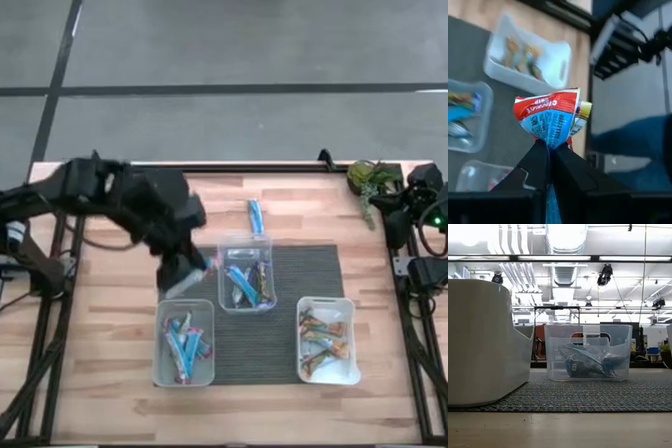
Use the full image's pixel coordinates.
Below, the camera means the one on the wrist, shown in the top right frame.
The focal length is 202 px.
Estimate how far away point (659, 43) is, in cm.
69.8
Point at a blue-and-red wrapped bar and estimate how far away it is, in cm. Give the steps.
Pixel: (554, 118)
Endpoints: (520, 125), (589, 114)
Apparent span = sqrt((589 - 520)**2 + (125 - 114)**2) = 70 px
Physical span ~ 3.6 cm
Distance = focal length * physical span / apparent span = 202 * 3.6 / 70 = 10.4 cm
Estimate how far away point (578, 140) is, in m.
0.558
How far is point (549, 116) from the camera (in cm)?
9.7
